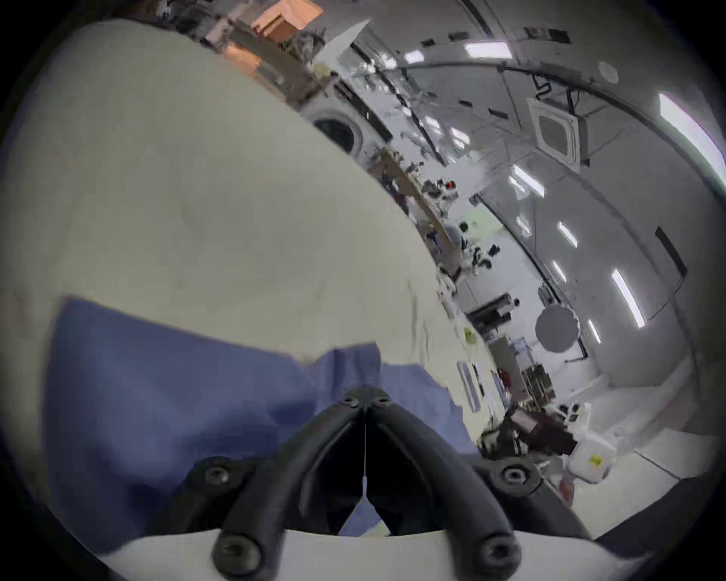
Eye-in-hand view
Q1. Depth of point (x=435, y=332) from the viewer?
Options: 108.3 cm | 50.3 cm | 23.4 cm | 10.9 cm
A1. 50.3 cm

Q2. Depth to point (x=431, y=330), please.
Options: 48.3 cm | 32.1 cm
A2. 48.3 cm

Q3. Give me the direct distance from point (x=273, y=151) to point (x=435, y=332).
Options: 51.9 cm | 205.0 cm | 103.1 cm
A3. 51.9 cm

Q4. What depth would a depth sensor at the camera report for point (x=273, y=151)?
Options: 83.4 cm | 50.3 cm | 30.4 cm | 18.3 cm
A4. 30.4 cm

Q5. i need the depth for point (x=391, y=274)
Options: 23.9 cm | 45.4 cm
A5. 45.4 cm

